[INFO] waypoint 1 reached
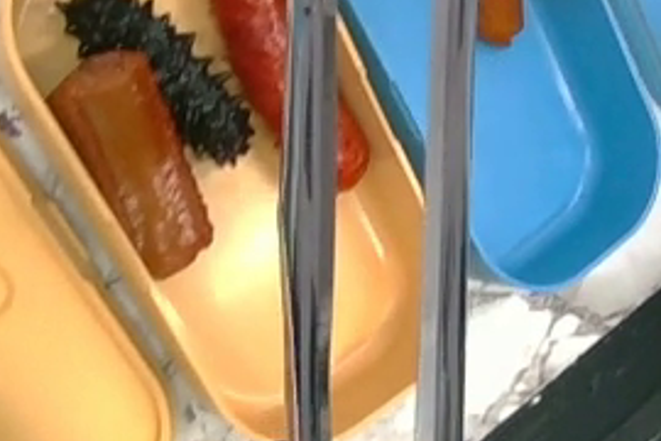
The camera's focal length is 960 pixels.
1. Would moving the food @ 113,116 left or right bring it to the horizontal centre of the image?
right
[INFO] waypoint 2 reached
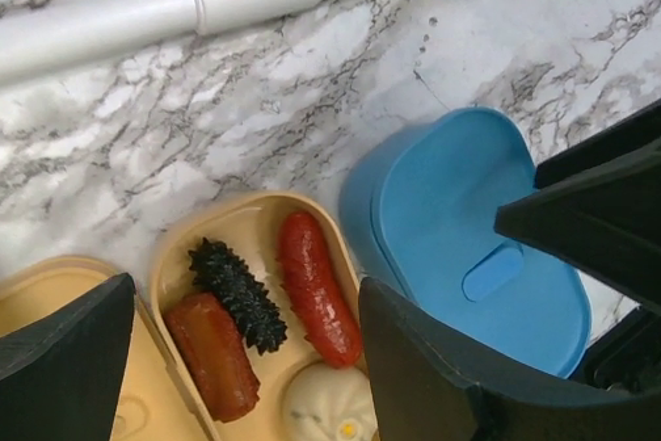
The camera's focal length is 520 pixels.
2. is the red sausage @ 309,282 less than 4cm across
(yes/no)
Yes
